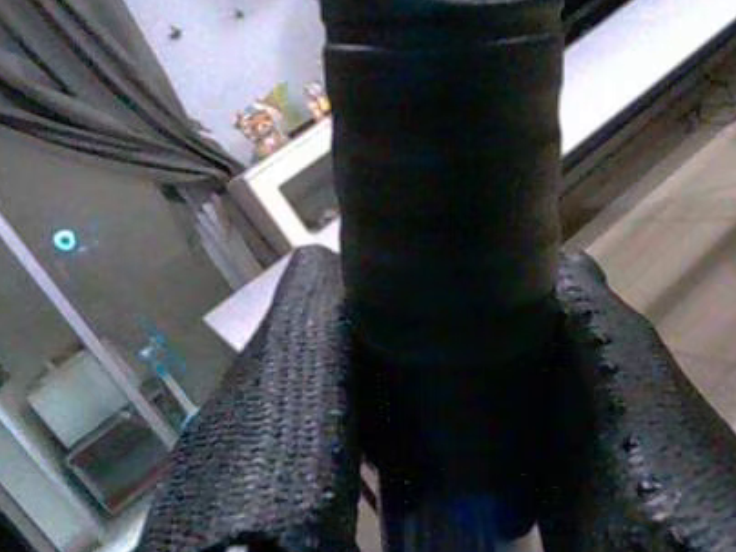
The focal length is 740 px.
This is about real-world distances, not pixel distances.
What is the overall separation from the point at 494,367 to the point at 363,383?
0.014 m

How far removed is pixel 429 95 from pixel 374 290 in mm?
20

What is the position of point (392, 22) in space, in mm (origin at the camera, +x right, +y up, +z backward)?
(2, 21, -58)

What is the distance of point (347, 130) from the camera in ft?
0.214

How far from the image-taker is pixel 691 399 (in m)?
0.068

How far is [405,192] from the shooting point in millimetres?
64

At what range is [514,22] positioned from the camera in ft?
0.192

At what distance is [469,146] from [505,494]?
0.040 metres

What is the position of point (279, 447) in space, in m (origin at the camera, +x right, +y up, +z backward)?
(-0.007, -0.014, -0.062)

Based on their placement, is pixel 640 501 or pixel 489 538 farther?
pixel 489 538

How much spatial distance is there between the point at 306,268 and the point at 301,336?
15 millimetres

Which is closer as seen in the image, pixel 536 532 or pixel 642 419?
pixel 642 419

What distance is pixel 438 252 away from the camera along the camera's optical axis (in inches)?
2.59

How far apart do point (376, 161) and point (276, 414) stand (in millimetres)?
24

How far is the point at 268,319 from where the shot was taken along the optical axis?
0.259 feet

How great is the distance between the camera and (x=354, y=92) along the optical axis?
63 mm

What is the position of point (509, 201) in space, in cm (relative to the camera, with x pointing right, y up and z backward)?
(1.2, 0.7, -6.4)

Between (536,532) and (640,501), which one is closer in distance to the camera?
(640,501)

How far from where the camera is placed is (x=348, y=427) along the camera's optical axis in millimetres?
66

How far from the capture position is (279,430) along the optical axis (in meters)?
0.063

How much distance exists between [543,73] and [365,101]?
0.016m
